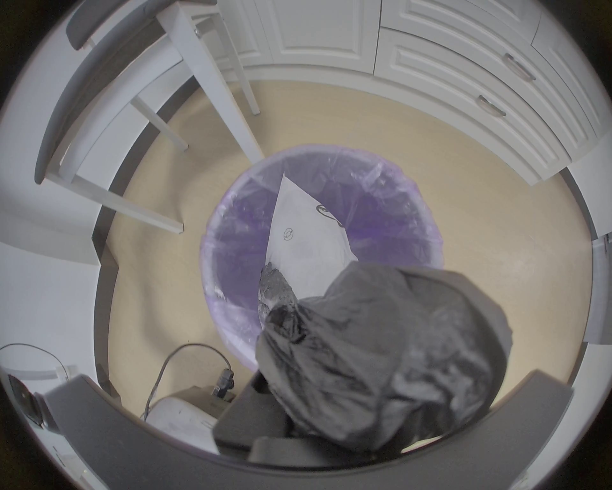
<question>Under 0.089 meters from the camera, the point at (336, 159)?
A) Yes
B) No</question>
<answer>B) No</answer>
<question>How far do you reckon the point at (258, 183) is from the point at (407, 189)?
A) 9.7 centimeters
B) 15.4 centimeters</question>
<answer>B) 15.4 centimeters</answer>
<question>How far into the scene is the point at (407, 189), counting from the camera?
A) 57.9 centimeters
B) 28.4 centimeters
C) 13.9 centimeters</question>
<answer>C) 13.9 centimeters</answer>
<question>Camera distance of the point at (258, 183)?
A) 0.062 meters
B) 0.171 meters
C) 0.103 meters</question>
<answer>B) 0.171 meters</answer>
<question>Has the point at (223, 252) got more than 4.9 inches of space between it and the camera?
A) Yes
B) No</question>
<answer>A) Yes</answer>
